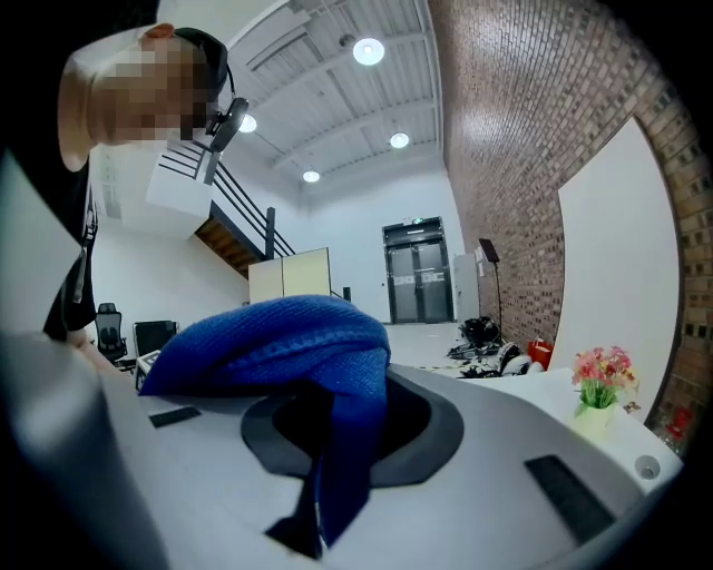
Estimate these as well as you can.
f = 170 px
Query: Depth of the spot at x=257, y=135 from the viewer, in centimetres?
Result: 401.6
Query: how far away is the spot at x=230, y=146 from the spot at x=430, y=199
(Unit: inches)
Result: 270.6
